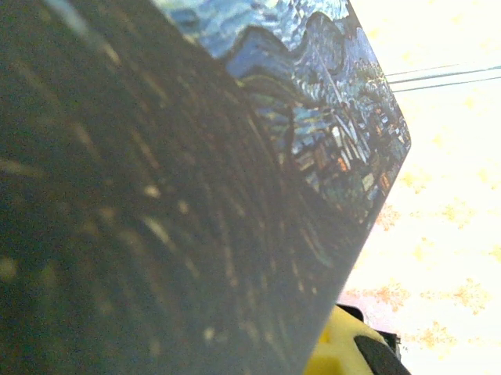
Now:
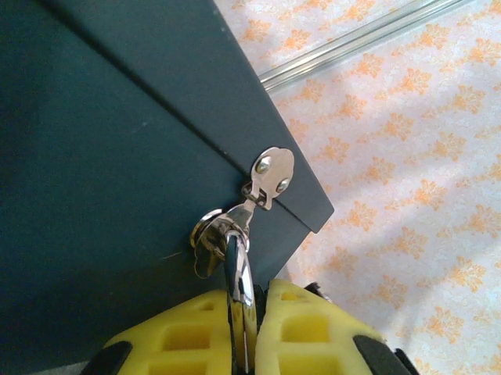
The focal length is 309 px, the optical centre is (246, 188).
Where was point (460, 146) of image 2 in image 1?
[469, 216]
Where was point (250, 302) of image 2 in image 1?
moved
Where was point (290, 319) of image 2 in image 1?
moved
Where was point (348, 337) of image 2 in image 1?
on the gripper
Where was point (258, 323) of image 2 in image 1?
on the gripper
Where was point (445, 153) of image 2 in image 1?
[453, 219]
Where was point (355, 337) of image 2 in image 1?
on the gripper
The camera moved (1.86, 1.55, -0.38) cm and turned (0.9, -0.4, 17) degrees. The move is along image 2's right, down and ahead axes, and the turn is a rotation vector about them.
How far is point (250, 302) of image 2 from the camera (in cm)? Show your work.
Same point in image 1: it moved, so can't triangulate
Estimated depth ≈ 7.3 cm
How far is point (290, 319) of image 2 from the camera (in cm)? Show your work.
Same point in image 1: it moved, so can't triangulate
Estimated depth ≈ 7.1 cm
